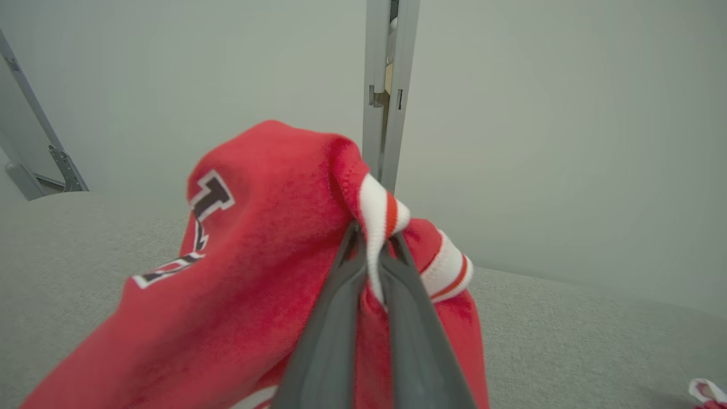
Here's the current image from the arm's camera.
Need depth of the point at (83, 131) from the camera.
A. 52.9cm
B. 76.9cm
B. 76.9cm
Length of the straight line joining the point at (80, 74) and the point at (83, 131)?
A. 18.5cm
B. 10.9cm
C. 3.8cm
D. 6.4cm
A. 18.5cm
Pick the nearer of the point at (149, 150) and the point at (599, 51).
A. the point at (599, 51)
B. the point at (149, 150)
A. the point at (599, 51)
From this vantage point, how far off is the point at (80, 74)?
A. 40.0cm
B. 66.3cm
B. 66.3cm
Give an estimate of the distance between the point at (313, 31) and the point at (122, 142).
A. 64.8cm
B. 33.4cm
A. 64.8cm
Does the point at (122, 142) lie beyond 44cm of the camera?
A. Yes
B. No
A. Yes
